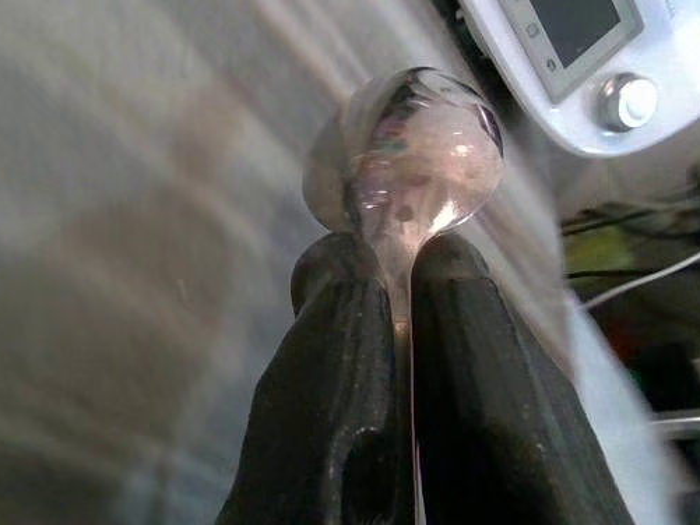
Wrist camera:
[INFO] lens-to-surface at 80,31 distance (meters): 0.103
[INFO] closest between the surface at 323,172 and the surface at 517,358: surface at 517,358
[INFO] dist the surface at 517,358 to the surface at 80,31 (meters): 0.097
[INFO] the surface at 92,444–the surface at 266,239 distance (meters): 0.058
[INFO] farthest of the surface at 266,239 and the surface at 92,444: surface at 266,239
